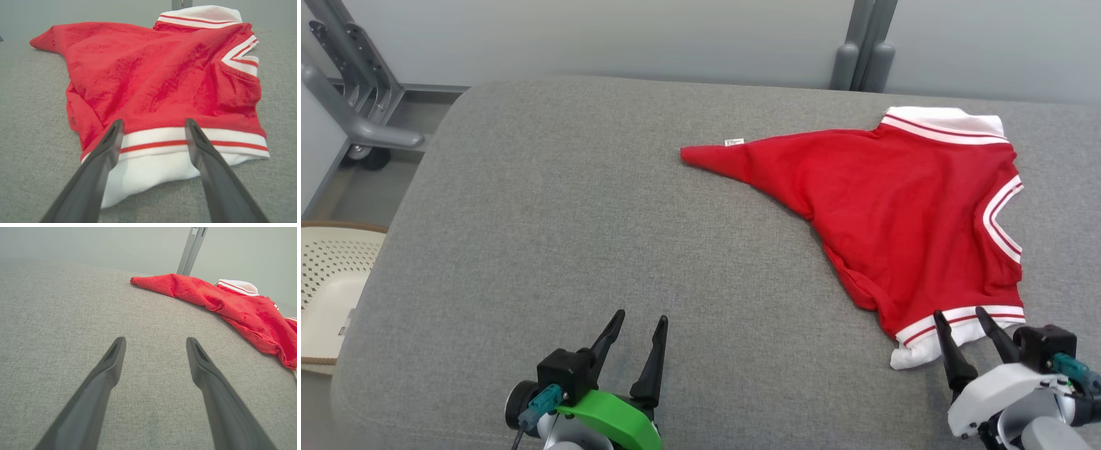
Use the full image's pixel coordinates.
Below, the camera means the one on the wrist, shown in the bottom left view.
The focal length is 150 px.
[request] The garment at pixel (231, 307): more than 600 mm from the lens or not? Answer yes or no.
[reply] No
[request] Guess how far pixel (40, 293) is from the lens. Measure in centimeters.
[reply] Approx. 24.9 cm
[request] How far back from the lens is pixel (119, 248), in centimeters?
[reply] Approx. 62.9 cm
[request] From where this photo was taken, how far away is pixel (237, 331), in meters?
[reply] Approx. 0.283 m
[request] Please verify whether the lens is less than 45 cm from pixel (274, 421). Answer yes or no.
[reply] Yes
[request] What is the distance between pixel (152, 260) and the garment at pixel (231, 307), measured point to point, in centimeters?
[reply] Approx. 51.5 cm
